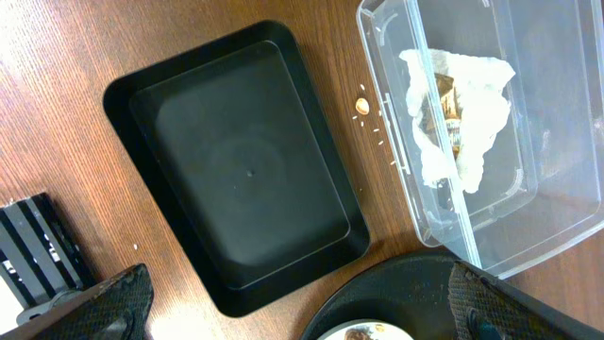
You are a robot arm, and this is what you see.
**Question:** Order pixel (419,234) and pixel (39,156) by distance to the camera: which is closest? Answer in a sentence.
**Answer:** Between pixel (39,156) and pixel (419,234), the nearer to the camera turns out to be pixel (39,156).

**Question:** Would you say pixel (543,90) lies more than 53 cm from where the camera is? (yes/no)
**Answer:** no

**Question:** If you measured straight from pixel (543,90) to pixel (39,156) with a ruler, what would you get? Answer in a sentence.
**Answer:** The segment joining pixel (543,90) and pixel (39,156) has a length of 56.1 cm.

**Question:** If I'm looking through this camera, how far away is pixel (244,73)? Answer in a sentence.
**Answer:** The camera sees pixel (244,73) at a depth of 32.8 cm.

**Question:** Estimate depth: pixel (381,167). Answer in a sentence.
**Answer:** The estimated depth of pixel (381,167) from the camera is 38.2 cm.

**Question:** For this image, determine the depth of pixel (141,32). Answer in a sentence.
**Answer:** Along the camera's viewing axis, pixel (141,32) is 30.0 cm out.

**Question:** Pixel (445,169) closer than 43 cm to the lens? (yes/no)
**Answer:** yes

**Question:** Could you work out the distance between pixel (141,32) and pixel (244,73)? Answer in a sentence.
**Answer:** The vector from pixel (141,32) to pixel (244,73) has a length of 10.6 cm.

